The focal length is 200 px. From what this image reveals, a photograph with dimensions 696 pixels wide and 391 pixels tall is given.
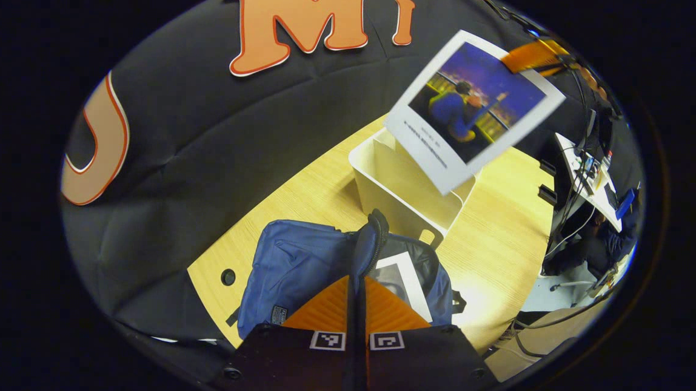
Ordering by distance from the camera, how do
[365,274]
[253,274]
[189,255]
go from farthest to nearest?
[189,255]
[253,274]
[365,274]

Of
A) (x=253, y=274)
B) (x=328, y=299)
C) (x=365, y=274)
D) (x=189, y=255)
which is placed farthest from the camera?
(x=189, y=255)

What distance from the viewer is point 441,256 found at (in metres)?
0.381

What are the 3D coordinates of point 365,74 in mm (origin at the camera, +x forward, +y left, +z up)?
(488, -52, 427)

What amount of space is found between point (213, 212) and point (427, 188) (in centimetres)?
51.9

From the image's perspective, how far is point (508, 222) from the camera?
0.386m

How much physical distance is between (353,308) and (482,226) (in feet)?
1.497

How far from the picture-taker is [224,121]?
0.286 metres

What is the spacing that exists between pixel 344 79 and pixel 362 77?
0.080 m

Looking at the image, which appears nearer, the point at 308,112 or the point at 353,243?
the point at 353,243

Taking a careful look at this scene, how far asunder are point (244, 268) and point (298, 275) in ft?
0.700

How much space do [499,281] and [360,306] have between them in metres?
0.426

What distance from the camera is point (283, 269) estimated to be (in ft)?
1.103

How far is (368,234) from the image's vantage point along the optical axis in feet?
0.513

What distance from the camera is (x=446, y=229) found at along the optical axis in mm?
415

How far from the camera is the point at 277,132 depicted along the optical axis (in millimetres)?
426

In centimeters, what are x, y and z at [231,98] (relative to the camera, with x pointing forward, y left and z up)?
(26.3, 21.0, 20.2)

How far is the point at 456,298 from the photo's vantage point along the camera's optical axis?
304 mm

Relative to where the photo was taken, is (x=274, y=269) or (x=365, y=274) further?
(x=274, y=269)

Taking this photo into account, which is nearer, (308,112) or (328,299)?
(328,299)

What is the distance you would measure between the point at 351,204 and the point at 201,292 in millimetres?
551

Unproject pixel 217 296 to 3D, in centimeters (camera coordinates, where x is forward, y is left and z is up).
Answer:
(37.5, 36.1, -31.3)

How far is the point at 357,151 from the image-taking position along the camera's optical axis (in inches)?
14.98
